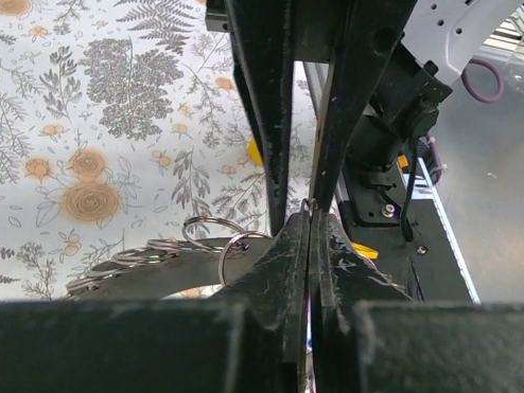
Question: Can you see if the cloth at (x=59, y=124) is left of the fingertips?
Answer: yes

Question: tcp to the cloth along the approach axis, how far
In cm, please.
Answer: 22.3

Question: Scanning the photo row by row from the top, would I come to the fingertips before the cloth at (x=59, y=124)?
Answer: no

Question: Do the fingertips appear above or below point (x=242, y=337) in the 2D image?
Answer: above

